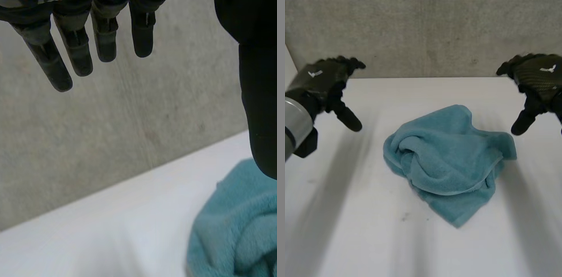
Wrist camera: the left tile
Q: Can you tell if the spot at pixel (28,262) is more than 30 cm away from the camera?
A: Yes
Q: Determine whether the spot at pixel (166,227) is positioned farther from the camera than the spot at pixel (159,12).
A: No
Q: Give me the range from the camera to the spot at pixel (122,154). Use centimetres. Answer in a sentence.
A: The scene depth at the spot at pixel (122,154) is 70.7 cm.
